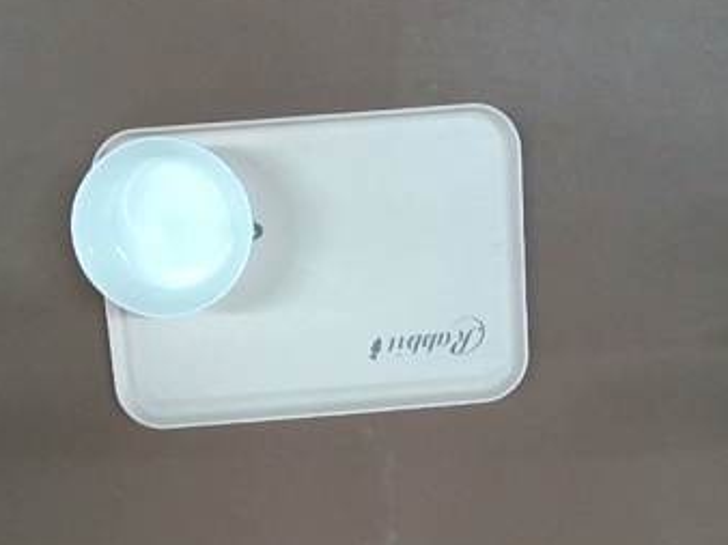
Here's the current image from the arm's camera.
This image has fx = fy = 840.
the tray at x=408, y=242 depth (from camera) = 0.613 meters.
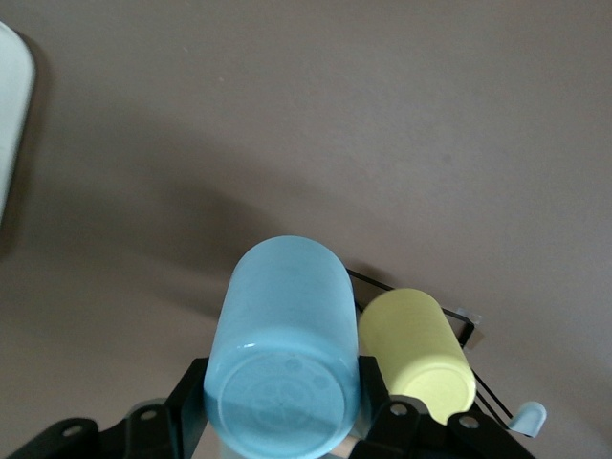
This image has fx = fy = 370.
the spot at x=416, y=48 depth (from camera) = 0.338 meters.
